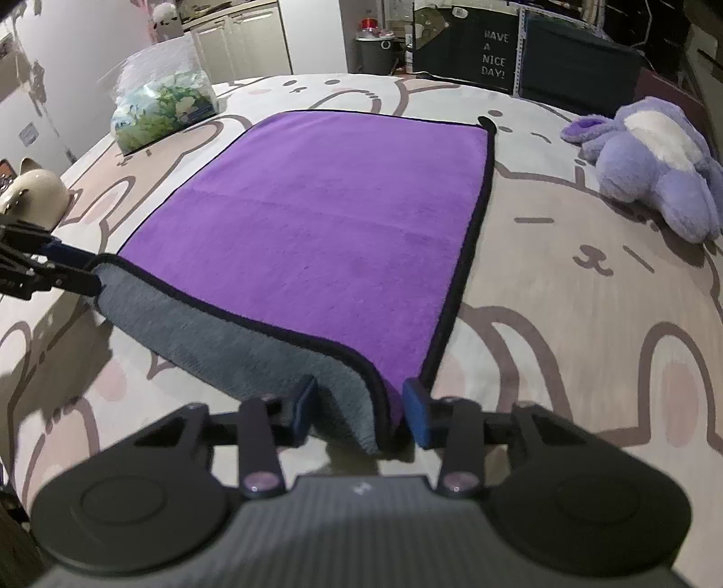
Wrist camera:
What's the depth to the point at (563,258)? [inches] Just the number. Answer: 8.4
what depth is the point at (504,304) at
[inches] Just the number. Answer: 7.7
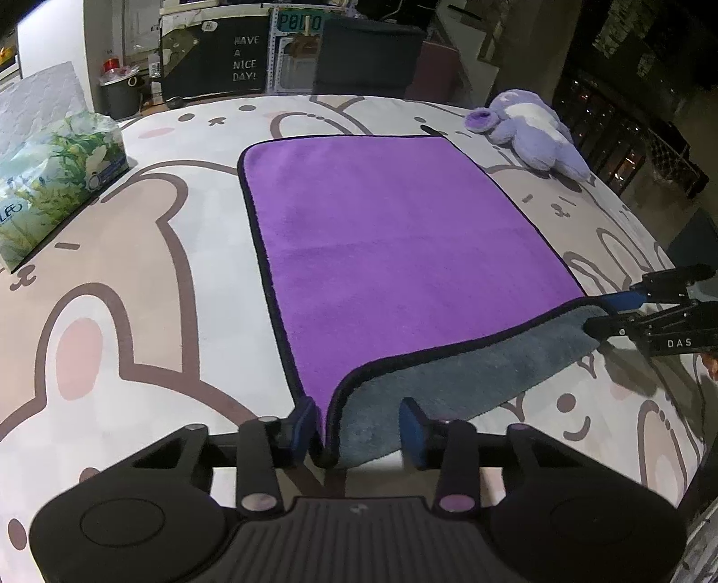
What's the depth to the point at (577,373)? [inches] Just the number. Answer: 9.2
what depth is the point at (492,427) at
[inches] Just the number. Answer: 7.6
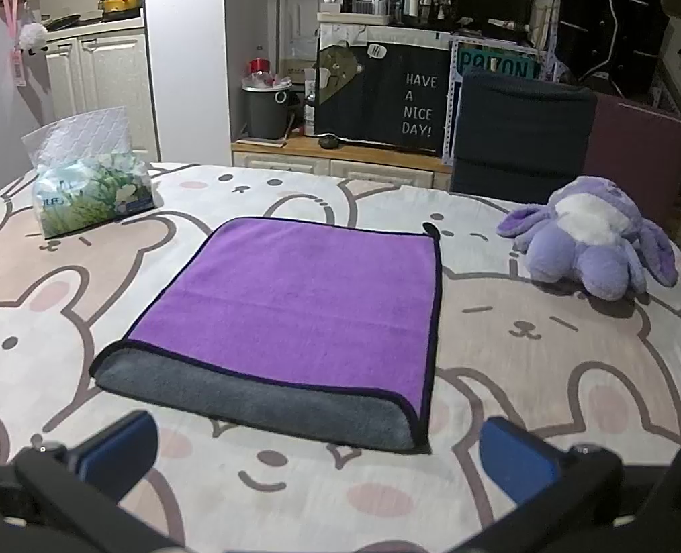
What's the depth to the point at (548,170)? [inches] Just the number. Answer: 51.5
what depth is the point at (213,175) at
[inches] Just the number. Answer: 31.9
